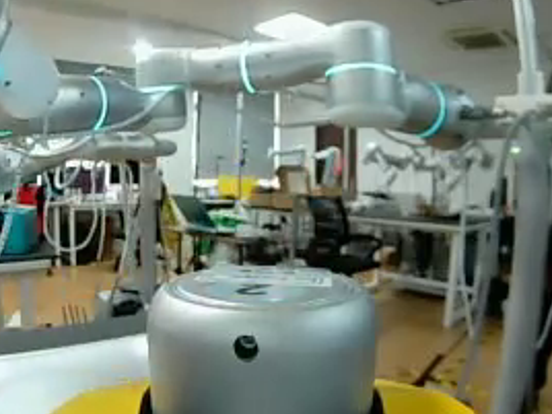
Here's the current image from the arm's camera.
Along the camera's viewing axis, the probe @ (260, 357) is 73 mm out.
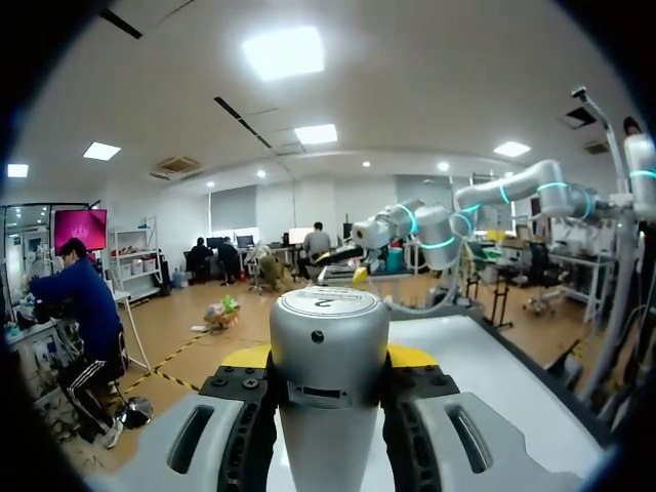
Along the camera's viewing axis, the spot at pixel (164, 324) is 2229 mm out.
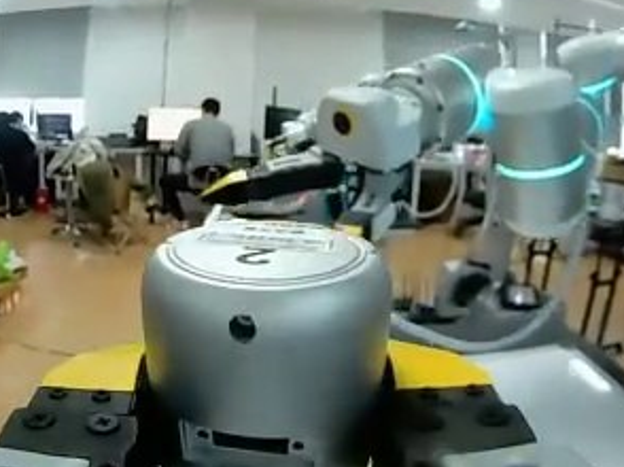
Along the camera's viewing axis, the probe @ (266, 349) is 73 mm out.
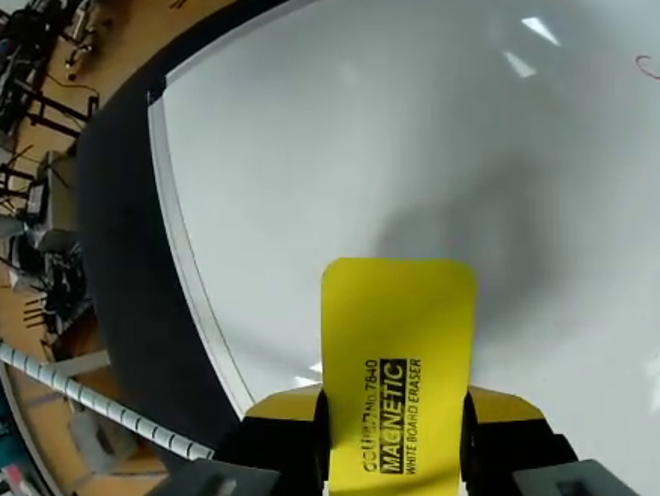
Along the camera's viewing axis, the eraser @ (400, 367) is 86 mm out.
